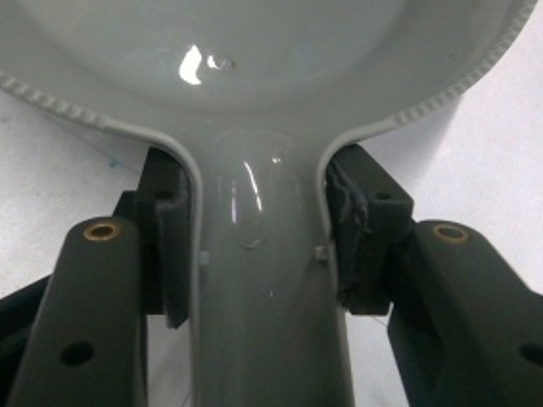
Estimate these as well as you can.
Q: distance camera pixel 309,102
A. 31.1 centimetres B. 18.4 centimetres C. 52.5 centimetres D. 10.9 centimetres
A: D
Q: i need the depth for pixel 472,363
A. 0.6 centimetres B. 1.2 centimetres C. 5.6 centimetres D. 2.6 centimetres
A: C
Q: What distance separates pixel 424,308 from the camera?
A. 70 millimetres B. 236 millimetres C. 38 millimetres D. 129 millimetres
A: A
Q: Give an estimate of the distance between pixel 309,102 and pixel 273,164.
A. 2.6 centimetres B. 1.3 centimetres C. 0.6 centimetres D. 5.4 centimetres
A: A
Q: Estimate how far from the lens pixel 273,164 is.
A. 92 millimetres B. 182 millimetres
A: A
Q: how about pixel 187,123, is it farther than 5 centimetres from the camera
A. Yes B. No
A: A
